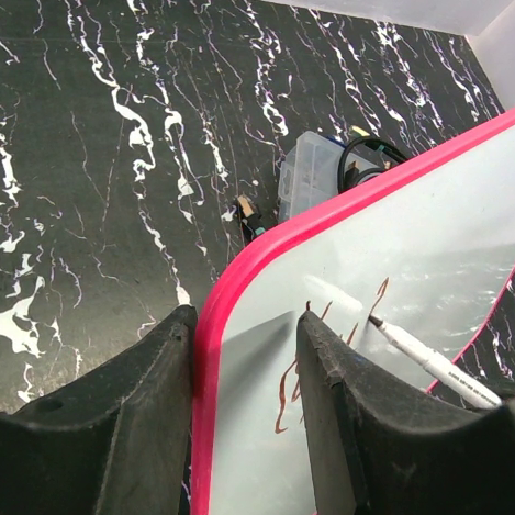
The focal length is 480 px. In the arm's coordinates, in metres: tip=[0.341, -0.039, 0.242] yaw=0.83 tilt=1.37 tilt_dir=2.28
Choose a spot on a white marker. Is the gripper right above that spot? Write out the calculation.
White marker: pixel (430, 359)
Where the gripper would land: (245, 316)
Offset right in the picture: about 0.117 m
Offset up in the picture: about 0.008 m (measured parallel to the ground, though from here the point appears below the landing spot)
Picture right, in the arm's axes = (cos(yaw), sin(yaw)) = (cos(0.83), sin(0.83)) = (0.675, 0.738)
Picture up, in the arm's axes = (-sin(yaw), cos(yaw)) = (-0.738, 0.675)
Move = offset right * picture right + offset up * picture up = 0.117 * (0.675, 0.738) + 0.008 * (-0.738, 0.675) = (0.073, 0.092) m
Goal = tip + move = (0.341, -0.039) + (0.073, 0.092) = (0.414, 0.053) m
Length of the move = sqrt(0.073^2 + 0.092^2) = 0.117 m
Lined up (within 0.02 m)? 0.117 >= 0.02, so no
